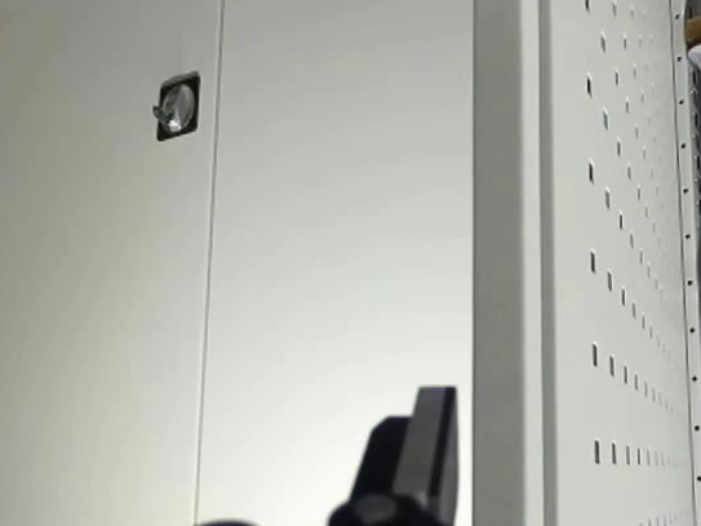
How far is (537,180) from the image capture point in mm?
267

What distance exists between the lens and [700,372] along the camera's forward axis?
2.718ft

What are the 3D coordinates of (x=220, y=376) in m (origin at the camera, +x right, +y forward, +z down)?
(-0.169, 1.240, 0.154)

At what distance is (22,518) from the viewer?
1464mm

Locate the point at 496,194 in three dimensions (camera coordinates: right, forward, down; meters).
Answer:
(0.044, 0.261, -0.021)

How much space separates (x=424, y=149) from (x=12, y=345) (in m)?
0.836

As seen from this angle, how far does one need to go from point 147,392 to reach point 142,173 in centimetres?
33.4

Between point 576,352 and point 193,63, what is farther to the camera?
point 193,63

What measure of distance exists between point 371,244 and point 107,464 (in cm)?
54.5

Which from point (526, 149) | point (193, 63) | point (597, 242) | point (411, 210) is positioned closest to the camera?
point (526, 149)

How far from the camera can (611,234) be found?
1.257ft

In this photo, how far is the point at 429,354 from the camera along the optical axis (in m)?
1.021

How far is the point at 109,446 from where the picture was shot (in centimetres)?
136.2

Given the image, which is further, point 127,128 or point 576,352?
point 127,128

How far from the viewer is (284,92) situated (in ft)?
4.129

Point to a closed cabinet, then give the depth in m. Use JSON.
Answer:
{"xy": [340, 169], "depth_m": 1.167}

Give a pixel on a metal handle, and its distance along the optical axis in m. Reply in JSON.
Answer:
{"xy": [178, 107], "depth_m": 1.401}

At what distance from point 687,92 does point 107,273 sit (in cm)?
91.6

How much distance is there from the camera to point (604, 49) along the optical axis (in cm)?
40.4
